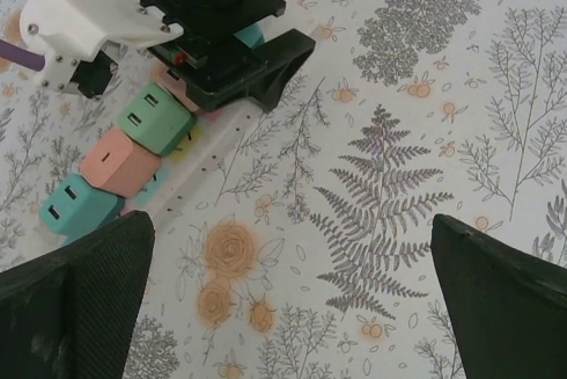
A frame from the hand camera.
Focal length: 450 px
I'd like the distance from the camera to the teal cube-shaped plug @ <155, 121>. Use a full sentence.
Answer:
The teal cube-shaped plug @ <155, 121> appears at a camera distance of 32.0 cm.
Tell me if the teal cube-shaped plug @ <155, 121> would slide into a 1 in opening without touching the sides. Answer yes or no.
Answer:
no
